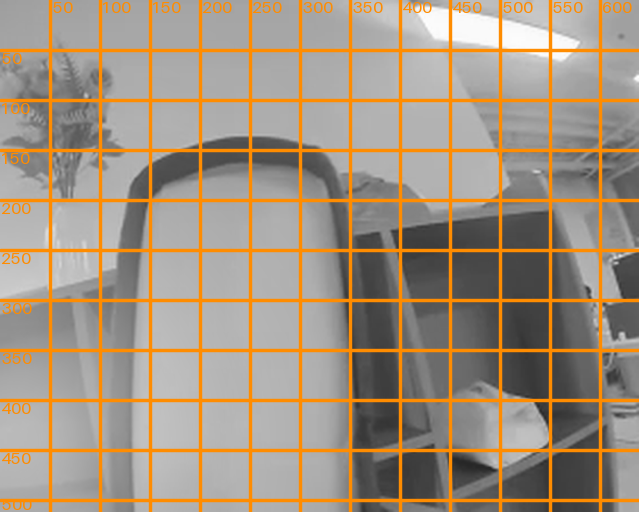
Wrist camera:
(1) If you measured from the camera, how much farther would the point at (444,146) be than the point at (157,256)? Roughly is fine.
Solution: 514 millimeters
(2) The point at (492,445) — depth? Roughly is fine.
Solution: 304 millimeters
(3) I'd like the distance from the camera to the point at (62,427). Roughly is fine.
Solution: 328 millimeters
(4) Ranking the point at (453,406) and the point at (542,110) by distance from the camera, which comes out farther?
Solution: the point at (542,110)
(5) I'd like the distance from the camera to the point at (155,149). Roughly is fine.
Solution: 490 millimeters
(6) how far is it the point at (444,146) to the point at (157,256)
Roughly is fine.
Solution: 603 millimeters
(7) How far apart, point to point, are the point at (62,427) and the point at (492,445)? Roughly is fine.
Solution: 513 millimeters
